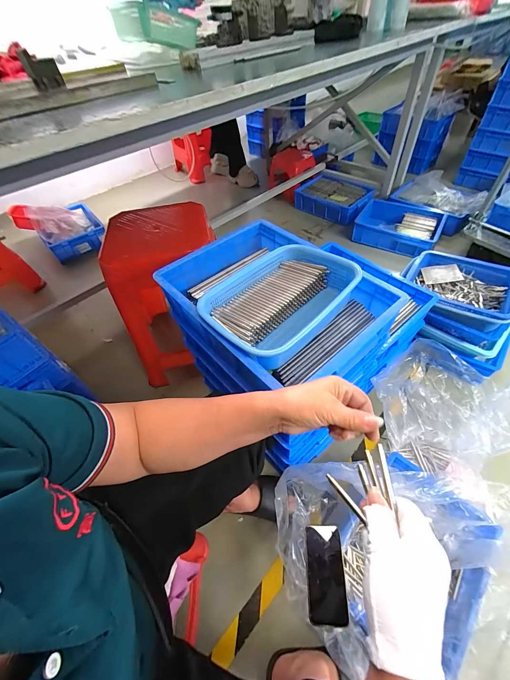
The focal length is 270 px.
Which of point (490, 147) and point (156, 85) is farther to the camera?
point (490, 147)

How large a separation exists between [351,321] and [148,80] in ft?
2.153

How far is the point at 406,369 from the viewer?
0.850 m

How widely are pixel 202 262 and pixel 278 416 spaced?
432mm

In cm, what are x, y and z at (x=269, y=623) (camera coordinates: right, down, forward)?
(3.4, 63.2, 56.7)

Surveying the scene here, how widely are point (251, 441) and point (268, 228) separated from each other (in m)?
0.502

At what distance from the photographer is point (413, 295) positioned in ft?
2.560

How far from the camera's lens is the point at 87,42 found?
0.884 m

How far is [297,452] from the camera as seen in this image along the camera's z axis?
0.601 meters

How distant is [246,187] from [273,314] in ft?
5.956

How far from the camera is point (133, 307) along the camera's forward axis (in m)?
0.766

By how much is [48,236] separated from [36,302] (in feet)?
1.082

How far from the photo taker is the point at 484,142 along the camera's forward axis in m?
1.592

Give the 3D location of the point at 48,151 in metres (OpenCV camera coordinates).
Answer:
(-0.283, -0.258, 0.403)

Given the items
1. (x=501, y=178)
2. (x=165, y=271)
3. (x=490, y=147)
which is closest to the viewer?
(x=165, y=271)

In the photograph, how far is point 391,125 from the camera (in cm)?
191.7

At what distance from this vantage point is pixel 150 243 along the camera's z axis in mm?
732

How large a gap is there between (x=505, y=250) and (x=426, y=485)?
3.979 feet

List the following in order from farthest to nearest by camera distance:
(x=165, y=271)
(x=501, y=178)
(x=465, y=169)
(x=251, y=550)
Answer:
(x=465, y=169) > (x=501, y=178) > (x=251, y=550) > (x=165, y=271)

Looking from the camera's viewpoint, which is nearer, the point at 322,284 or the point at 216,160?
the point at 322,284

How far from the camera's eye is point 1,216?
5.174 ft

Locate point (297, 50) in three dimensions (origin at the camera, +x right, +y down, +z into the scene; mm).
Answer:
(142, -936, 918)

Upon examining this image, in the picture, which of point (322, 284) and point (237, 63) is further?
point (237, 63)
